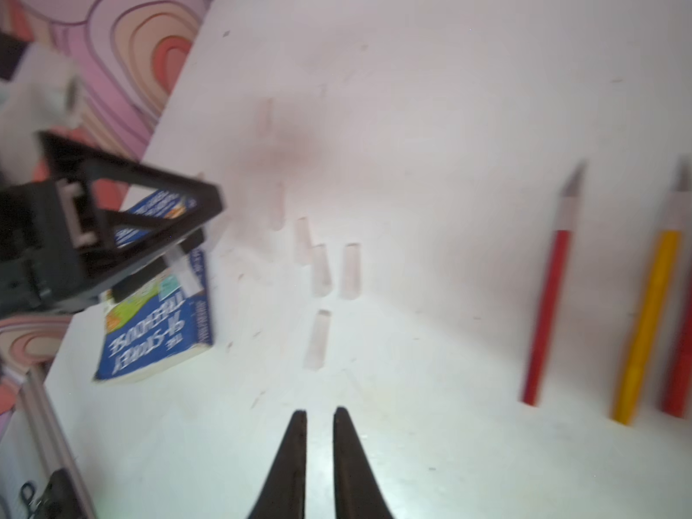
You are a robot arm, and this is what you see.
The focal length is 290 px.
Pixel (512, 459) appears at a camera distance of 17 centimetres.
The distance from the camera to pixel (414, 326) is 21 centimetres.
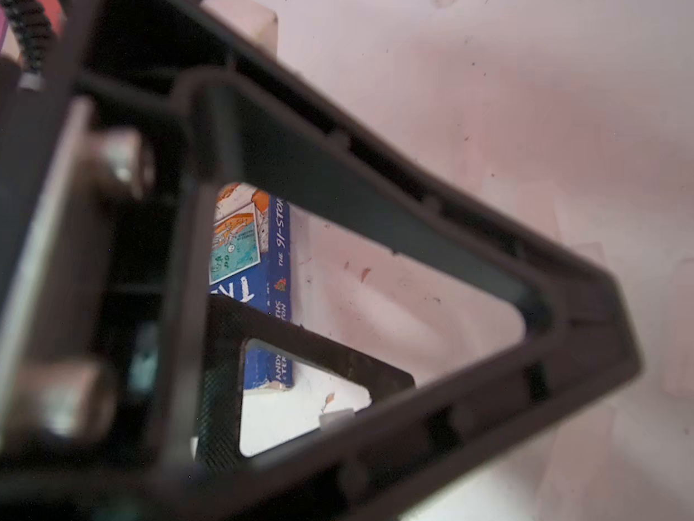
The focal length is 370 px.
Pixel (581, 186) appears at a camera distance of 17 centimetres.
The distance from the camera to pixel (660, 25) is 18 centimetres.
